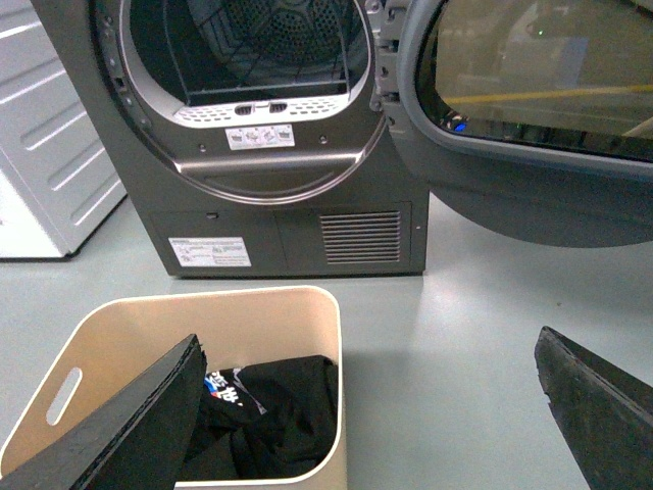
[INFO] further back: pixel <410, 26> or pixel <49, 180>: Pixel <49, 180>.
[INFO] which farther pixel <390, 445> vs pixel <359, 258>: Pixel <359, 258>.
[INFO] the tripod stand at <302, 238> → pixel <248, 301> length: No tripod stand in view.
